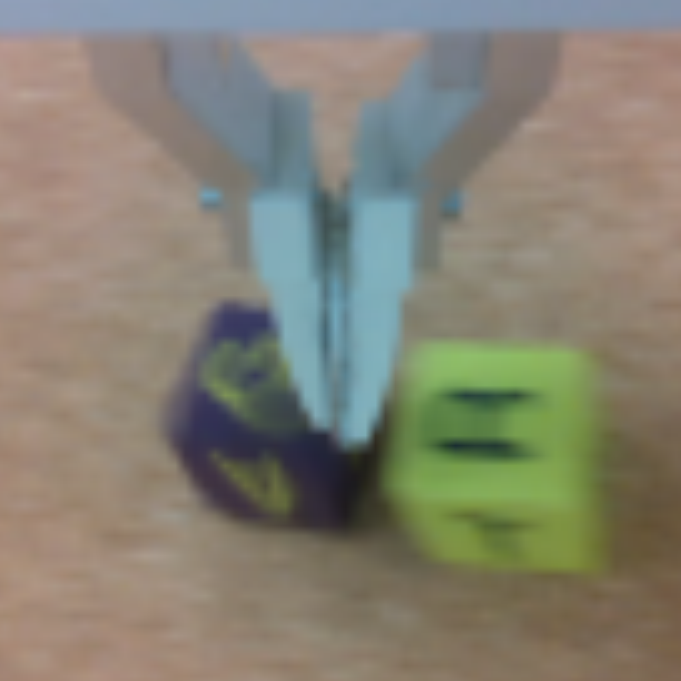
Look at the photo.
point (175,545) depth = 248 millimeters.
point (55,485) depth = 264 millimeters.
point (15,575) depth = 254 millimeters.
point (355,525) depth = 238 millimeters.
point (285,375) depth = 207 millimeters.
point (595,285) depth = 255 millimeters.
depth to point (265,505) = 228 millimeters.
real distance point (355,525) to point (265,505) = 23 millimeters.
